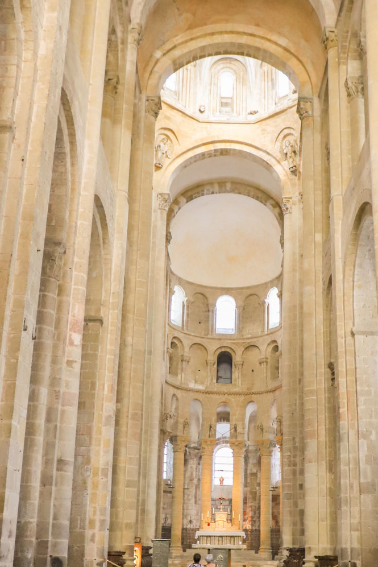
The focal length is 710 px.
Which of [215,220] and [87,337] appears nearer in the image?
[87,337]

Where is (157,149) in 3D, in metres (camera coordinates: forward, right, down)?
(32.87, -1.39, -5.99)

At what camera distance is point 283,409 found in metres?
30.0

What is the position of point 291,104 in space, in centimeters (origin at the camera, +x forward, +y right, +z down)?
(3301, 468, -809)

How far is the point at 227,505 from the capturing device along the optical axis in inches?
1497

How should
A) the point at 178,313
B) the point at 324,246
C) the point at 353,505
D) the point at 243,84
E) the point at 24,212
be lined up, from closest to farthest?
the point at 24,212
the point at 353,505
the point at 324,246
the point at 243,84
the point at 178,313

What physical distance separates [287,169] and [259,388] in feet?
44.2

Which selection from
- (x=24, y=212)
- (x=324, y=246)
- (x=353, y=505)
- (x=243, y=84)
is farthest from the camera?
(x=243, y=84)

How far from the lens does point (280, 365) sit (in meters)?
33.9

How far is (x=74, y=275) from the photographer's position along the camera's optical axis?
1405 cm

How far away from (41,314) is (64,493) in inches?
134

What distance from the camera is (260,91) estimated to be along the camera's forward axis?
3490 centimetres

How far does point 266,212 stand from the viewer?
41.3 m

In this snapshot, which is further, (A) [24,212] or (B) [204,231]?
(B) [204,231]

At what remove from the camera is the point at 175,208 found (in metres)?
37.7

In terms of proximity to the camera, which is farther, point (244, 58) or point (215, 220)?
point (215, 220)

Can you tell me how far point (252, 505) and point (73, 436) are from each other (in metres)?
26.5

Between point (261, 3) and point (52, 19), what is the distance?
15040mm

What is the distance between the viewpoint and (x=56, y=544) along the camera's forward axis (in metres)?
13.2

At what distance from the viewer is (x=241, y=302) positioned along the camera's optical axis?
43.3 meters

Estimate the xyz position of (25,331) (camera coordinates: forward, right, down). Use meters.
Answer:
(9.79, -2.21, 0.66)

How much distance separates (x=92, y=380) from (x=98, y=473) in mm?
2180

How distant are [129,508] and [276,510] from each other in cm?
1876
